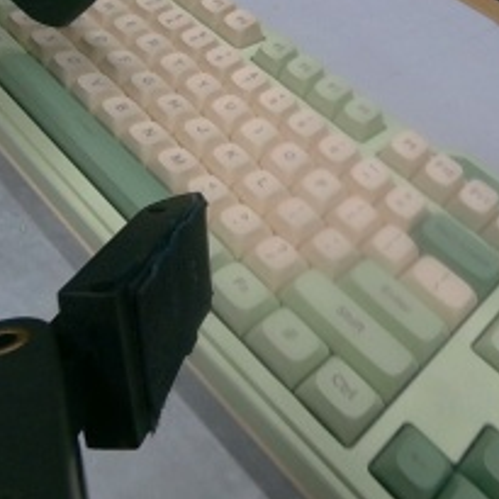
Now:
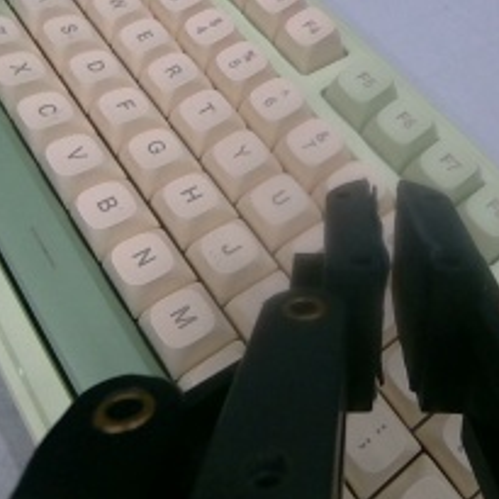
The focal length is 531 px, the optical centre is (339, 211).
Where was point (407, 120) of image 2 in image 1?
[306, 67]
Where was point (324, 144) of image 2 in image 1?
[255, 79]
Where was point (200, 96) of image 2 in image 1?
[173, 55]
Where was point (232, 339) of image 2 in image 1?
[208, 172]
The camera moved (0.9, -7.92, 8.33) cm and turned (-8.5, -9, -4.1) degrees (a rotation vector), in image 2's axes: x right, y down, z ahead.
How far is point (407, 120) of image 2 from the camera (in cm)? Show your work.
Match in image 1: (306, 67)
Lens distortion: small
With the camera's turn undone = (306, 67) rotated by (8.5, 9, 4.1) degrees = (404, -22)
Parallax in y = -22 - 120 = -142 px
Pixels from centre = -22 - 211 = -233 px
Depth = (focal length * move down - pixels from centre * move ahead) / parallax = (531 * (-7.92) - (-233) * 8.33) / (-142) = (-4205.52 - (-1940.89)) / (-142) = -2264.63 / (-142) = 15.9 cm
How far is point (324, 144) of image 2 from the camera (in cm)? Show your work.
Match in image 1: (255, 79)
Lens distortion: small
With the camera's turn undone = (255, 79) rotated by (8.5, 9, 4.1) degrees = (350, -10)
Parallax in y = -10 - 144 = -154 px
Pixels from centre = -10 - 211 = -221 px
Depth = (focal length * move down - pixels from centre * move ahead) / parallax = (531 * (-7.92) - (-221) * 8.33) / (-154) = (-4205.52 - (-1840.93)) / (-154) = -2364.59 / (-154) = 15.4 cm
